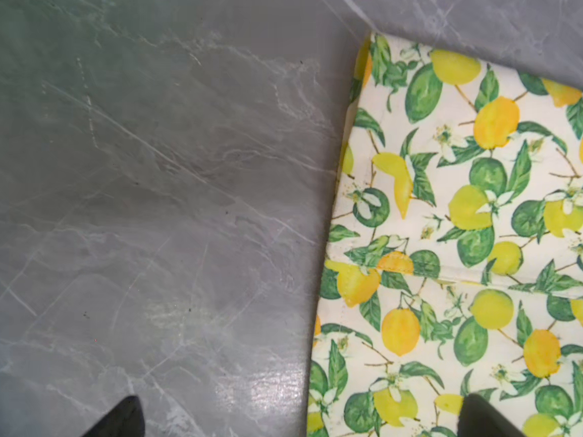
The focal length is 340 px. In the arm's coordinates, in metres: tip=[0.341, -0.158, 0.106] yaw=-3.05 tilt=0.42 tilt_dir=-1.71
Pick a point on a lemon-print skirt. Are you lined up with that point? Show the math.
Lemon-print skirt: at (563, 247)
Going straight down, the gripper lands at: (289, 309)
Error right in the image ≈ 0.152 m
Error up in the image ≈ 0.031 m
Image right, in the arm's axes = (cos(yaw), sin(yaw)) = (cos(-3.05), sin(-3.05)) = (-0.996, -0.091)
Image up, in the arm's axes = (-sin(yaw), cos(yaw)) = (0.091, -0.996)
Move = error right * image right + error up * image up = 0.152 * (-0.996, -0.091) + 0.031 * (0.091, -0.996) = (-0.149, -0.045) m
Goal = tip + move = (0.341, -0.158) + (-0.149, -0.045) = (0.192, -0.203) m
Distance to move = sqrt((-0.149)^2 + (-0.045)^2) = 0.156 m
Lined up (within 0.02 m)? 0.156 >= 0.02, so no
